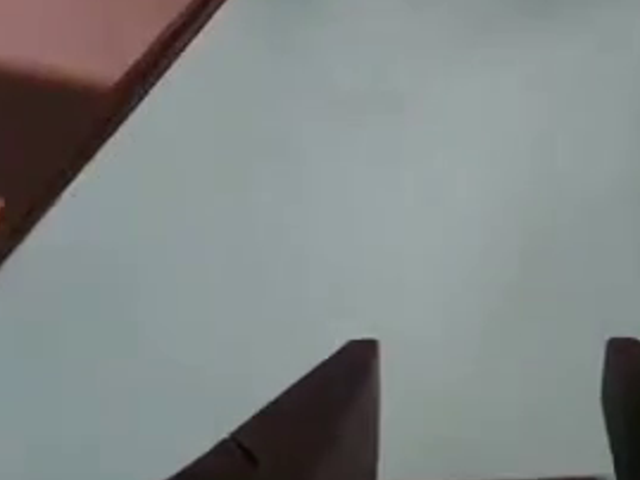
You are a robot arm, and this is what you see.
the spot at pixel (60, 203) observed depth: 15.6 in.
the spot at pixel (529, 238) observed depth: 14.8 in.
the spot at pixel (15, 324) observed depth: 13.5 in.
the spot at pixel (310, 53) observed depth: 19.2 in.
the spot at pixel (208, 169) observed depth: 16.3 in.
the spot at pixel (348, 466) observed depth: 3.2 in.
